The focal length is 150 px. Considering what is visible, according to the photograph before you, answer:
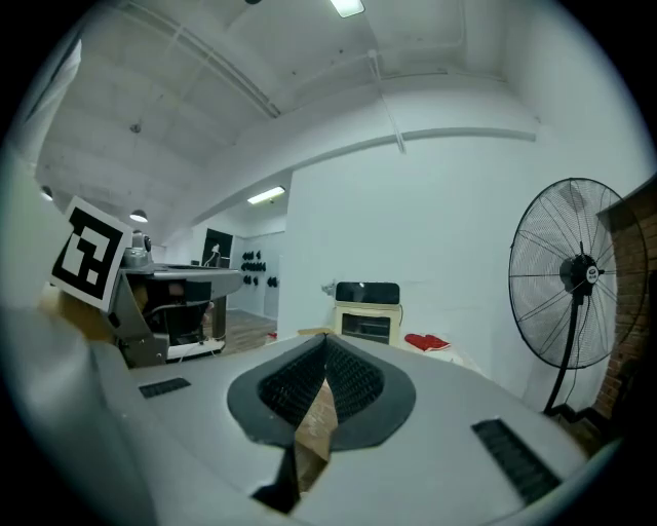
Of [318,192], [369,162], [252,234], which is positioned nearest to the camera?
[369,162]

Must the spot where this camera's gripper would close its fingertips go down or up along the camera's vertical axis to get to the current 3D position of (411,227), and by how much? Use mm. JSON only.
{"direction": "up", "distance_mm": 250}

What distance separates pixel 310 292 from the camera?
43.35 inches

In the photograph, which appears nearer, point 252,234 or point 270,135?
point 270,135

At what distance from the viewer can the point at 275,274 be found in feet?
12.30

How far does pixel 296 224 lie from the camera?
125.6 cm

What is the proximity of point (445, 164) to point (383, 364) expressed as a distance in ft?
4.07

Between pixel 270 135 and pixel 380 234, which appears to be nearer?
pixel 380 234

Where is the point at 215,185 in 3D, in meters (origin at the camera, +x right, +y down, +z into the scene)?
(-1.999, -1.318, 2.212)

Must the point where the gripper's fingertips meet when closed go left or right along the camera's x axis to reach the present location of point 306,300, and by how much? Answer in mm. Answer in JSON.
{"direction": "left", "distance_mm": 157}

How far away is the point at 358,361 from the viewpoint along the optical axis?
76mm

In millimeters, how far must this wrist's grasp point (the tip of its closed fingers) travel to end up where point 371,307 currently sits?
483

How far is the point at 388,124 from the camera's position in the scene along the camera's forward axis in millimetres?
950

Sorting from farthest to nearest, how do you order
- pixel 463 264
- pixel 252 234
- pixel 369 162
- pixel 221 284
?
pixel 252 234
pixel 369 162
pixel 463 264
pixel 221 284

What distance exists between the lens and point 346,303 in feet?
1.93

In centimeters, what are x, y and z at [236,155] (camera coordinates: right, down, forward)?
(-150.0, -170.5, 202.3)

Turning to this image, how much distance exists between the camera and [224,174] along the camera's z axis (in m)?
2.10

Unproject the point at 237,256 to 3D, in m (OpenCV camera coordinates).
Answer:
(-2.840, -0.127, 4.429)

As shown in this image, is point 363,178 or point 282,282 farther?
point 282,282

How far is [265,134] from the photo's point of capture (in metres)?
1.73

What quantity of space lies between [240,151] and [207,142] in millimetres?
1090

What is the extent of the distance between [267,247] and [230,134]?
2.75 meters

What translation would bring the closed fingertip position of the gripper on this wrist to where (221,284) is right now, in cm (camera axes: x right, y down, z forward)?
(-10.0, -3.0, 2.8)

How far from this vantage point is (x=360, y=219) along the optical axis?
1010 mm

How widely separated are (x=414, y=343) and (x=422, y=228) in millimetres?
629

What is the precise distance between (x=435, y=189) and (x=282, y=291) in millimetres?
1319

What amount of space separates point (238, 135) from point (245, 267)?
11.423 feet
